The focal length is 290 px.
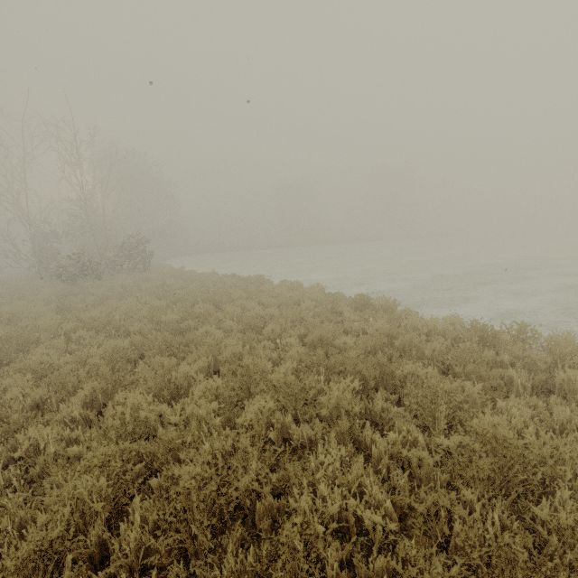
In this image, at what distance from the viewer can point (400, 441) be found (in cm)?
364

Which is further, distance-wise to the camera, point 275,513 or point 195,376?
point 195,376

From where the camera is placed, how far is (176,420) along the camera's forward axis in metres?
3.80

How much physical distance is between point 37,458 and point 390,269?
19276mm

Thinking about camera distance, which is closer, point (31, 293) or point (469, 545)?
point (469, 545)

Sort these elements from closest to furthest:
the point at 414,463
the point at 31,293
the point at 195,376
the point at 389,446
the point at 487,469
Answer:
the point at 487,469
the point at 414,463
the point at 389,446
the point at 195,376
the point at 31,293

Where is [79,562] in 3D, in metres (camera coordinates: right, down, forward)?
(-1.79, 2.33, 2.47)

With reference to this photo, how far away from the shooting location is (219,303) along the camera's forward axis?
11.5 meters

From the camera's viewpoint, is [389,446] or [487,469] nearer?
[487,469]

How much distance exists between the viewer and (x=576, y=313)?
8.59 metres

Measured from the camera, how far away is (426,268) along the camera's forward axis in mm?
18797

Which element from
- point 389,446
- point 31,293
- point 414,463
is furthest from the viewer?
point 31,293

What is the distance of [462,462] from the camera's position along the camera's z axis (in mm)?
3254

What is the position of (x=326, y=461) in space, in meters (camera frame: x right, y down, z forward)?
(0.40, 1.82, 3.06)

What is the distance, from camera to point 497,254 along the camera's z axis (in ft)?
79.0

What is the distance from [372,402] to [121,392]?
4.46 meters

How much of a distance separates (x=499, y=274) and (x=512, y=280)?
5.78 ft

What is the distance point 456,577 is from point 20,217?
30.6 m

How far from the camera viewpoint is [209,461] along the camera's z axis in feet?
10.6

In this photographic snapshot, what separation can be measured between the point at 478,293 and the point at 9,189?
31.9 m
